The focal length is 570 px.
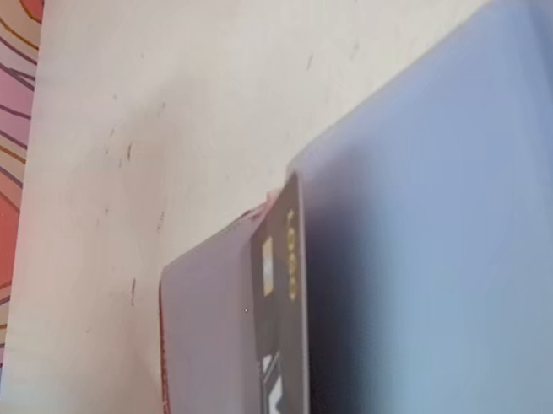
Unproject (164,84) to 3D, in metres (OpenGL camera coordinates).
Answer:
(-0.046, 0.045, -0.238)

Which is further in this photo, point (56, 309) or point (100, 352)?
point (56, 309)

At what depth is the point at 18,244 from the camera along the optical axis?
50.2 centimetres

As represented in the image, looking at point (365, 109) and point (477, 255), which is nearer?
point (477, 255)

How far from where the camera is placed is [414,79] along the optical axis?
0.099 metres

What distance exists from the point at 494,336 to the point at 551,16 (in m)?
0.042

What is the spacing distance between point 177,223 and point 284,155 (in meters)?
0.071

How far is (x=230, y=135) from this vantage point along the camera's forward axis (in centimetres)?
17.8

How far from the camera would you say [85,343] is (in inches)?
11.34

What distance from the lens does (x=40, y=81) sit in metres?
0.525

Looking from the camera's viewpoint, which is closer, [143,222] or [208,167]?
[208,167]

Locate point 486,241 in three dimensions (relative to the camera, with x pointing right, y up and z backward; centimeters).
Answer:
(3.0, -0.5, -8.0)

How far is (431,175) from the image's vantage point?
9.0 centimetres

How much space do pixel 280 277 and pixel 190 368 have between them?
6.9cm

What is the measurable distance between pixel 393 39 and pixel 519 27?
0.039 m

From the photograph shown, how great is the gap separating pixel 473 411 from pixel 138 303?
174 mm

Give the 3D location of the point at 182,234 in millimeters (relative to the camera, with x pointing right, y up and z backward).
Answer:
(-33, -10, -200)

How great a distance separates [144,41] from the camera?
270 mm

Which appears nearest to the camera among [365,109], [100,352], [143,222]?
[365,109]

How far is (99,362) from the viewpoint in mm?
263

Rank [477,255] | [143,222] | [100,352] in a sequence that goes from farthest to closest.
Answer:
[100,352] → [143,222] → [477,255]

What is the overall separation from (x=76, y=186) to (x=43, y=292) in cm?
8.6

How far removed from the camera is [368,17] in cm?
12.7
